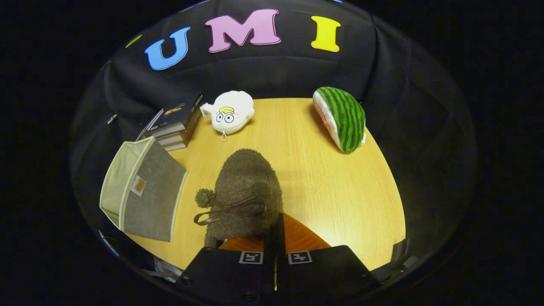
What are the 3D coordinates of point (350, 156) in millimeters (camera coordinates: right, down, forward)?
(237, 10, 380)

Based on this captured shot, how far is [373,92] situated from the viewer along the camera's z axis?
2.136 feet

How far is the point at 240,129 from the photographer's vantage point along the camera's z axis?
491mm

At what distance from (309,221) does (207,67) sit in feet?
2.838

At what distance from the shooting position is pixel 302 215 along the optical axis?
279 mm

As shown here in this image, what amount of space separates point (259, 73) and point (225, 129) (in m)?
0.444

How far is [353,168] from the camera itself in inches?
13.77

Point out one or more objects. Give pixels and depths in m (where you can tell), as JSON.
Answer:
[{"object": "watermelon-slice plush", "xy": [343, 118], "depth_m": 0.349}, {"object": "wooden table", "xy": [340, 192], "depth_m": 0.306}, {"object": "white plush toy", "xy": [232, 111], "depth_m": 0.425}, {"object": "brown fuzzy shoe", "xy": [244, 179], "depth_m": 0.137}, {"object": "grey fabric storage box", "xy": [150, 200]}]

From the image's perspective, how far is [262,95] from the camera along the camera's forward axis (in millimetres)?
741

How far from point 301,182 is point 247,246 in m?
0.275

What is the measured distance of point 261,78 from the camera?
656 mm

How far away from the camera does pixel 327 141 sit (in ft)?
1.399

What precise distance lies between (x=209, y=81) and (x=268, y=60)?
336 millimetres

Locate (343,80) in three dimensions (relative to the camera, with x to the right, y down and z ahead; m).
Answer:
(0.431, -0.516, 0.664)

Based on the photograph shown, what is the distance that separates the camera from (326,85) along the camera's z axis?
0.704 m

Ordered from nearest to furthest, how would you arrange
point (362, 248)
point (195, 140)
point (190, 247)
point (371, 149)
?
1. point (362, 248)
2. point (190, 247)
3. point (371, 149)
4. point (195, 140)

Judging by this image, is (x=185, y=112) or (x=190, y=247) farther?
(x=185, y=112)
